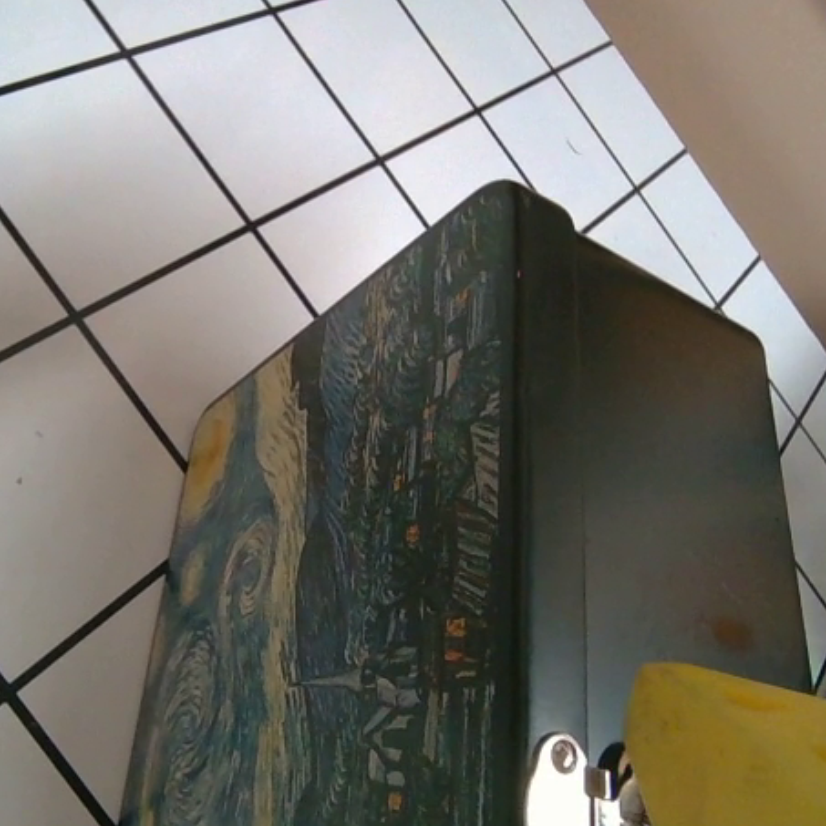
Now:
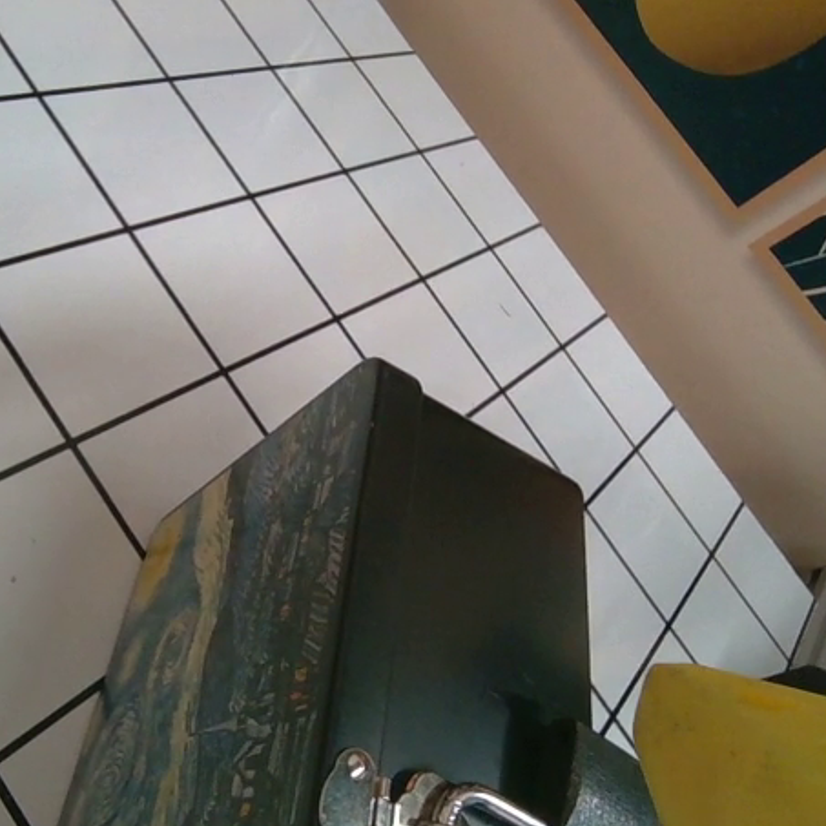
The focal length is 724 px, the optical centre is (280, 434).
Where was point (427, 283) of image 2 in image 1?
[483, 116]
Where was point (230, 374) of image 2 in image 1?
[259, 230]
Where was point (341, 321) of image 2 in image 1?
[386, 163]
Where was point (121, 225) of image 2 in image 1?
[117, 48]
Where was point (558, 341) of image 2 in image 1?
[633, 183]
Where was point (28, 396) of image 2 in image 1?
[19, 263]
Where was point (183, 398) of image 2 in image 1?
[205, 260]
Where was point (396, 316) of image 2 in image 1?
[448, 156]
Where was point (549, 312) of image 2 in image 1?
[622, 148]
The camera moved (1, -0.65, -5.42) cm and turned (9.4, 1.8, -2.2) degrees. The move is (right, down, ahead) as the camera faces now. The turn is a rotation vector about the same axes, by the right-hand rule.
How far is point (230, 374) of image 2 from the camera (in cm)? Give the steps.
In image 1: (259, 230)
Lens distortion: small
Without the rotation = (259, 230) rotated by (-9.4, -1.8, 2.2) degrees = (243, 352)
Parallax in y = 352 - 374 = -22 px
Pixels from centre = 352 - 434 = -82 px
Depth = (focal length * move down - pixels from centre * move ahead) / parallax = (724 * (-0.65) - (-82) * (-5.42)) / (-22) = (-470.6 - 444.44) / (-22) = -915.04 / (-22) = 41.6 cm
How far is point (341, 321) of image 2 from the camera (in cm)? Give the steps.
In image 1: (386, 163)
Lens distortion: small
Without the rotation = (386, 163) rotated by (-9.4, -1.8, 2.2) degrees = (366, 296)
Parallax in x = 366 - 341 = 25 px
Pixels from centre = 366 - 280 = 86 px
Depth = (focal length * move right - pixels from centre * move ahead) / parallax = (724 * 1 - 86 * (-5.42)) / 25 = (724 - (-466.12)) / 25 = 1190.12 / 25 = 47.6 cm
